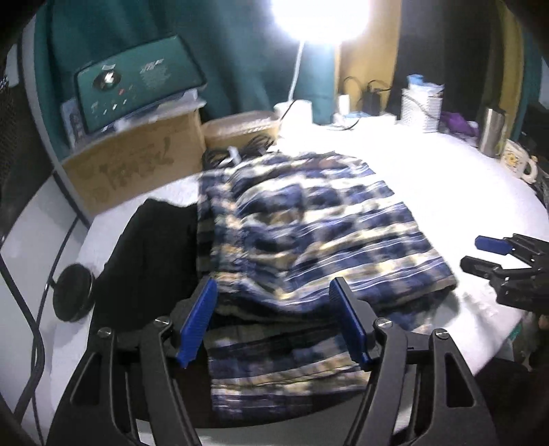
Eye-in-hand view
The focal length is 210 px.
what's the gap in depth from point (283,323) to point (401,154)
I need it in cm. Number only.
21.5
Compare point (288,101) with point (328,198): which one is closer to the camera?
point (328,198)
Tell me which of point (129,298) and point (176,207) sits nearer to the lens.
point (129,298)
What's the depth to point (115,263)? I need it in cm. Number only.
19.7
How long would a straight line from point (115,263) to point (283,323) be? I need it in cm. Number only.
20.4
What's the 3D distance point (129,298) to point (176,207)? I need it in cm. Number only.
13.9
